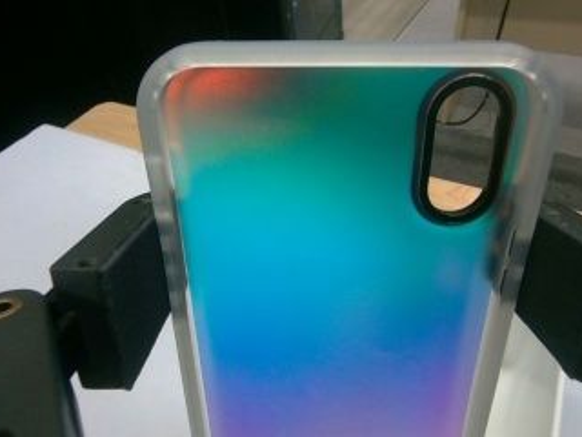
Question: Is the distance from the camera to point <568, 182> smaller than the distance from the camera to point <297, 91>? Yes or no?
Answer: no

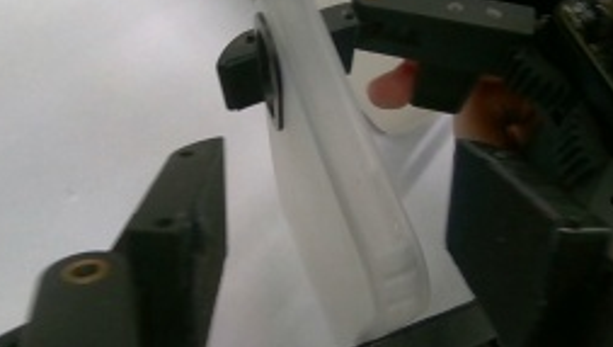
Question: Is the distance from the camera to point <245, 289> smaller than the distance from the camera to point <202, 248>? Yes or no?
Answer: no

